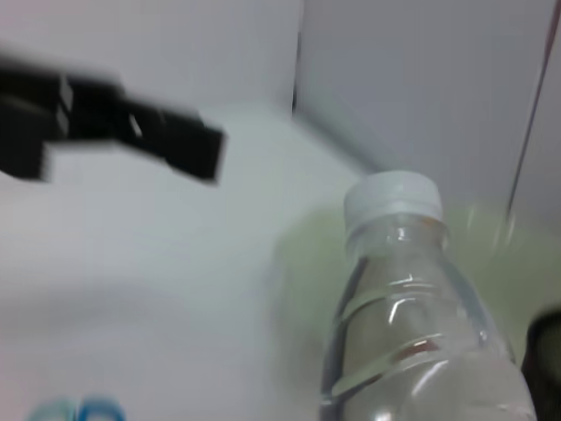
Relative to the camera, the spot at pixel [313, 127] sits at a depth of 33 in.
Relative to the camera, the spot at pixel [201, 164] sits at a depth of 14 in.
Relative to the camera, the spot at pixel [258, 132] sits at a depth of 31 in.
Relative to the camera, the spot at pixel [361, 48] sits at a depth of 28 in.
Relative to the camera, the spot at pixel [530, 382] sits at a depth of 11 in.
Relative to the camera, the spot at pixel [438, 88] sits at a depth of 24 in.
